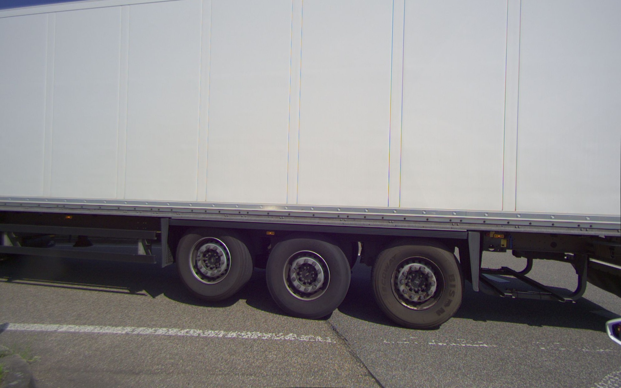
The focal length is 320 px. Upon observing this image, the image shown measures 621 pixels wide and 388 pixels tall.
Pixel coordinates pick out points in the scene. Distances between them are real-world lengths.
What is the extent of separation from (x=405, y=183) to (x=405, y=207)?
0.47 meters

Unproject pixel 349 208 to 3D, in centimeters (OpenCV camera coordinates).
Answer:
(42, 13, 370)

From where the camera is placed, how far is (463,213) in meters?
3.45

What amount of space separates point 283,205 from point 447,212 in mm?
1875

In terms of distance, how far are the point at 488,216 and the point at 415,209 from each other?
872 millimetres

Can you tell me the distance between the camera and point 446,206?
386cm

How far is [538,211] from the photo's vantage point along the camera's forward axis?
12.0ft

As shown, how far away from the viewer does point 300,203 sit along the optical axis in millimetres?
4216

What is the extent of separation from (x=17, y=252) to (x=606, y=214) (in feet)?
26.4

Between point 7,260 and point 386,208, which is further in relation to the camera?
point 7,260

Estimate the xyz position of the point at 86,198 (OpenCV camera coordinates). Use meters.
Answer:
(-3.22, 0.03, 4.52)

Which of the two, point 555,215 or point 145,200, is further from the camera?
point 145,200

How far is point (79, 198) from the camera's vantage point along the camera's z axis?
456 cm

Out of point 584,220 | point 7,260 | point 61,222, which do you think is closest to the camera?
point 584,220

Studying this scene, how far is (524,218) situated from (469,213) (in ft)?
2.40

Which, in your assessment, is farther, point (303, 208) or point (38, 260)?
point (38, 260)

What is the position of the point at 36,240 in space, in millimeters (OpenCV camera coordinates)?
(-4107, 622, 4728)

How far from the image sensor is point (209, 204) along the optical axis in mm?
4077

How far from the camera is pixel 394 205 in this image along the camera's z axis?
4.01 meters

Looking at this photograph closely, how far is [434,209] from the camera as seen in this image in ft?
11.6

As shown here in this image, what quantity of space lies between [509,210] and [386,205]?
4.38ft

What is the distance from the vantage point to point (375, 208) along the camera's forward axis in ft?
12.0

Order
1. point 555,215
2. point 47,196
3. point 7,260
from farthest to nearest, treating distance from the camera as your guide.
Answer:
1. point 7,260
2. point 47,196
3. point 555,215
